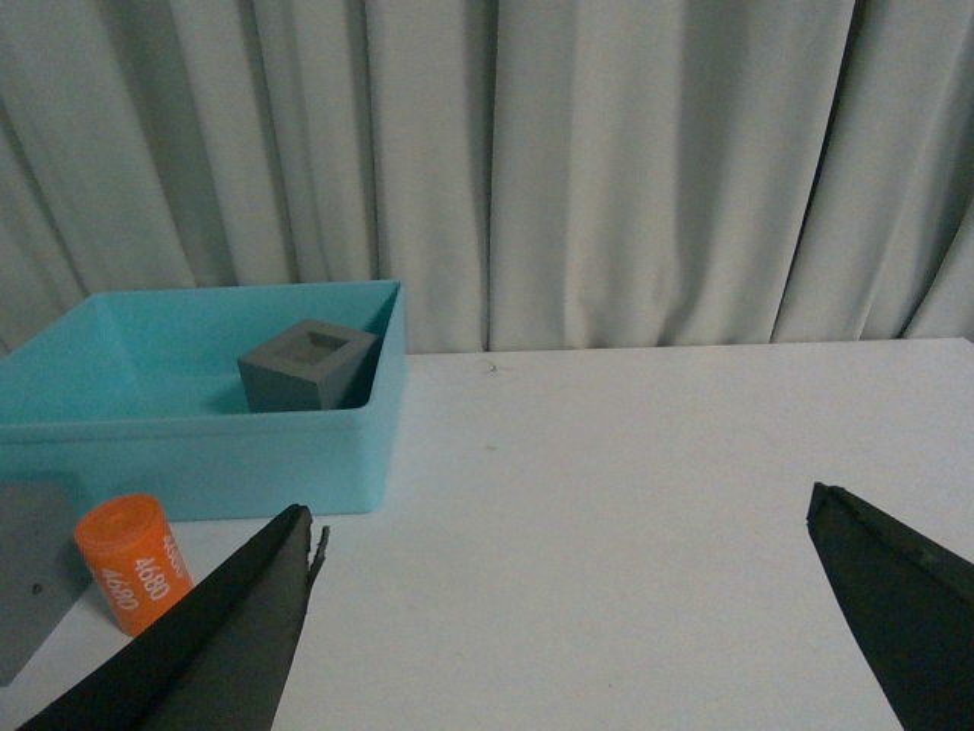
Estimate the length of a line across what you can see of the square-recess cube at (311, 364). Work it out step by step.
Actual size ≈ 10.8 cm
Edge pixels: (239, 367), (367, 363)
Size in the image = √((367 − 239)² + (367 − 363)²) = 128 px
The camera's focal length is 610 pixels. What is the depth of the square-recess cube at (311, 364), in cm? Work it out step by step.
Depth = focal length × actual size ÷ size in the image = 610 × 10.8 ÷ 128 = 51.5 cm
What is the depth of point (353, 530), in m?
0.460
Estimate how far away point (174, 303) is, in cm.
62.1
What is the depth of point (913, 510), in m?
0.466
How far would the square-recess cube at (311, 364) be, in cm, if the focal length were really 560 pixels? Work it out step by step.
Depth = focal length × actual size ÷ size in the image = 560 × 10.8 ÷ 128 = 47.2 cm
